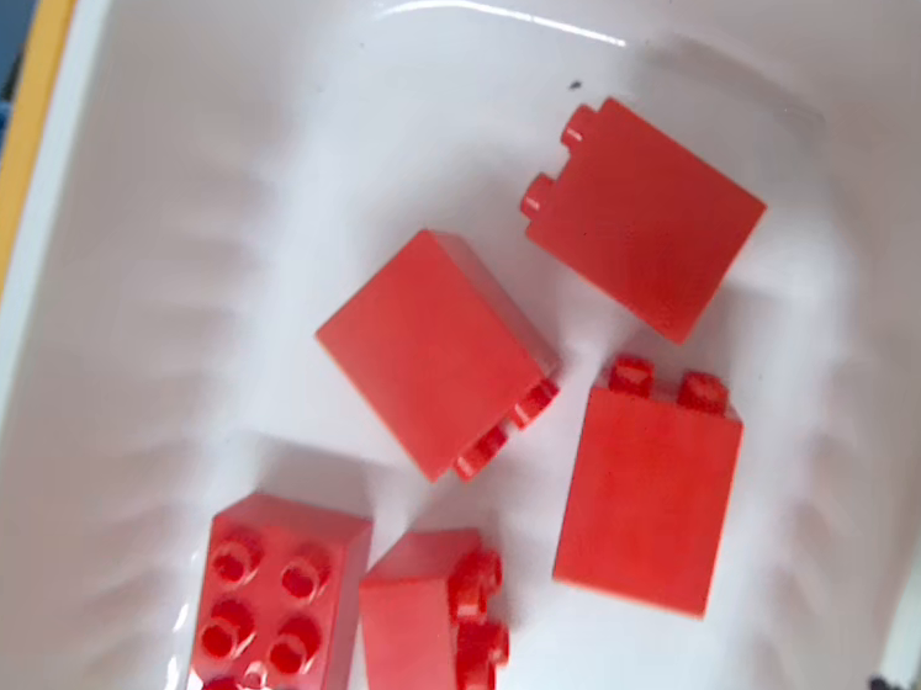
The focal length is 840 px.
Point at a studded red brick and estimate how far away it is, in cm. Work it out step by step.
Location: (278, 612)
Edges: (197, 609), (338, 637)
Apparent size = √((338 − 197)² + (637 − 609)²) = 144 px
Physical size ≈ 3.3 cm
Distance = focal length × physical size ÷ apparent size = 840 × 3.3 ÷ 144 = 19.2 cm
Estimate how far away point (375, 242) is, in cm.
20.4
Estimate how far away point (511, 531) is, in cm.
20.2
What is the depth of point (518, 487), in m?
0.20
